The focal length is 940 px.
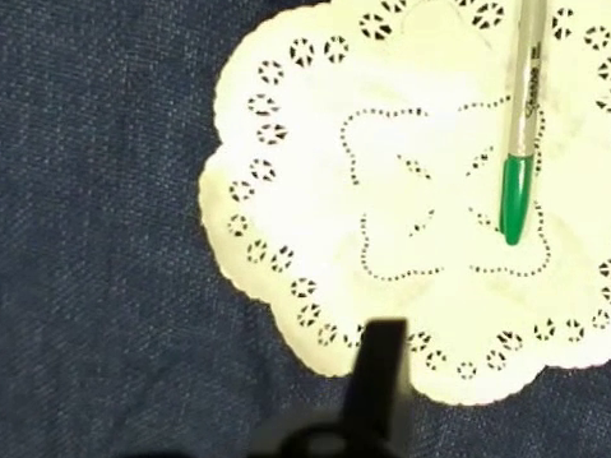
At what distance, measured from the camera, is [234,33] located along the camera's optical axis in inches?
18.21

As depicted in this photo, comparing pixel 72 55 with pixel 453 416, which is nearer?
pixel 72 55

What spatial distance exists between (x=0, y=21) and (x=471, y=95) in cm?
23.0

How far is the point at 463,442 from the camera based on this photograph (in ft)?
1.75

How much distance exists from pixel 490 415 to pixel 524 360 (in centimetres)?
4.5

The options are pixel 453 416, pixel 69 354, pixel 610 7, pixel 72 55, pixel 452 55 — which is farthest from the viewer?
pixel 69 354

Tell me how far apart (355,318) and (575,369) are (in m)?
0.12

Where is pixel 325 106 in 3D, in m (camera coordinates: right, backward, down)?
(0.011, -0.461, -0.059)

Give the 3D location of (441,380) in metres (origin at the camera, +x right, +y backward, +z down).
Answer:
(0.076, -0.516, 0.085)

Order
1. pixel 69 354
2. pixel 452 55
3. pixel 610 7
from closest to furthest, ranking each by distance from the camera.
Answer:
pixel 610 7, pixel 452 55, pixel 69 354

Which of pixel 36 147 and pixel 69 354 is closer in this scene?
pixel 36 147

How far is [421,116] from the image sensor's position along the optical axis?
1.485 feet

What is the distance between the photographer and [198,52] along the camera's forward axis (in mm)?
471

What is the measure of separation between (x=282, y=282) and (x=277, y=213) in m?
0.04

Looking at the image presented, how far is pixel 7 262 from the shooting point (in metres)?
0.55

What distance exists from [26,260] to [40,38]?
4.95 inches

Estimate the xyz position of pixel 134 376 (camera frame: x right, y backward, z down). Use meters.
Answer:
(-0.094, -0.560, 0.085)

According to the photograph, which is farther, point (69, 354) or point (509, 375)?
point (69, 354)

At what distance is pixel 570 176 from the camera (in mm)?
447

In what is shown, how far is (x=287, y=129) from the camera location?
0.47 meters

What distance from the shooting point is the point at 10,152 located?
521 mm

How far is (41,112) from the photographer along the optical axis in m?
0.51

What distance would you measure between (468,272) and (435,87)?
0.10 metres
